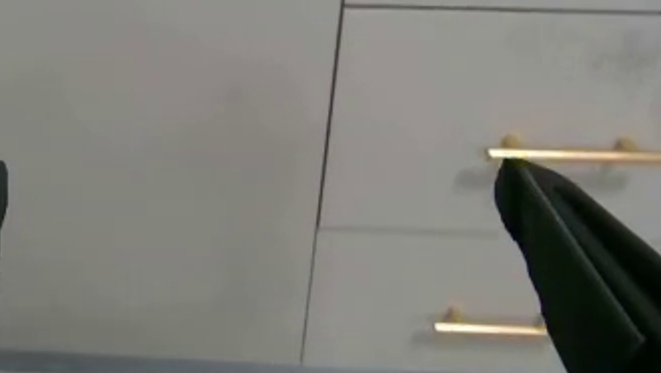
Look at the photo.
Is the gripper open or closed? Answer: Open
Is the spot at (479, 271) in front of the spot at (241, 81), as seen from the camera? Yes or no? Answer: no
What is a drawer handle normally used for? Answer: It is used to pull a drawer open or push it shut.
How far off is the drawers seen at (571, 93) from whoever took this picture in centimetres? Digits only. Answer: 54.2
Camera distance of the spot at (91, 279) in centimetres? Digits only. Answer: 62.6
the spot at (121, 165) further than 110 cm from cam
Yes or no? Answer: no
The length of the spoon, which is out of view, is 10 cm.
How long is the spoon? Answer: 10 cm
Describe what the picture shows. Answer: A dark gripper finger is in front of pale cabinet fronts with gold bar handles, with one handle right by its tip.
